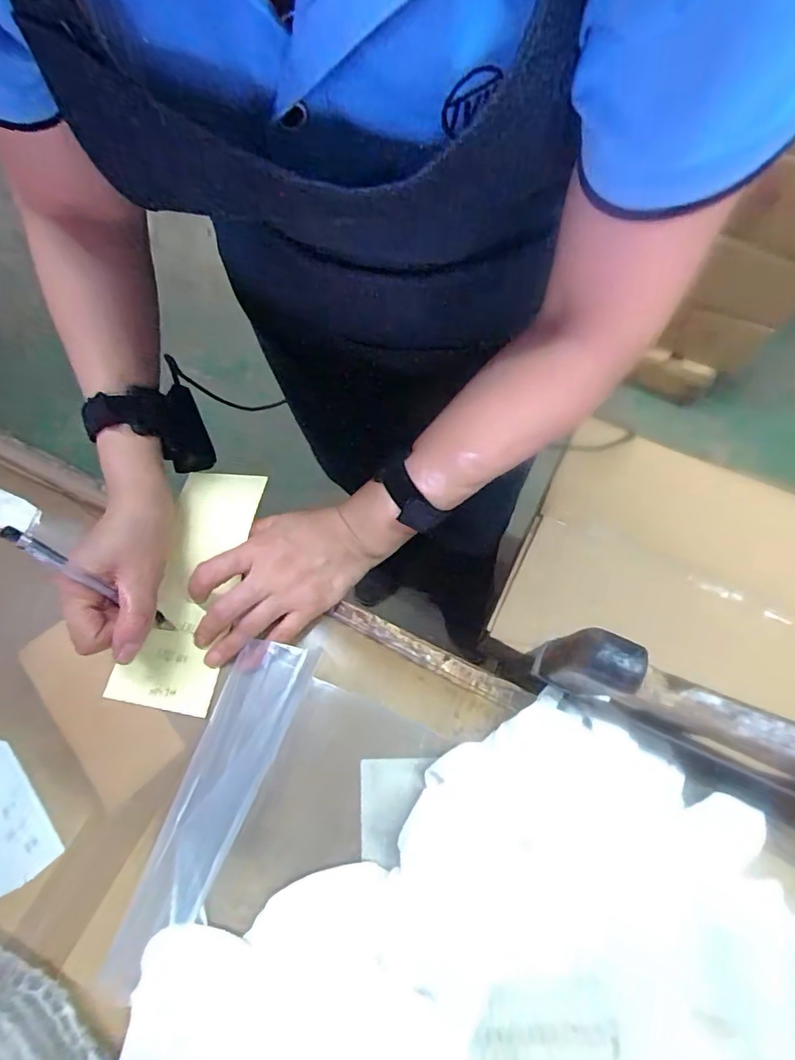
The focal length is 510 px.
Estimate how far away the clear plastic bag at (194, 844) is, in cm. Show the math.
Endpoints: (282, 645), (120, 1001)
Actual span ≈ 25.6 cm
Apparent span = sqrt((282 - 120)^2 + (1001 - 645)^2) = 391 px
Distance = focal length * actual span / apparent span = 510 * 25.6 / 391 = 33.4 cm
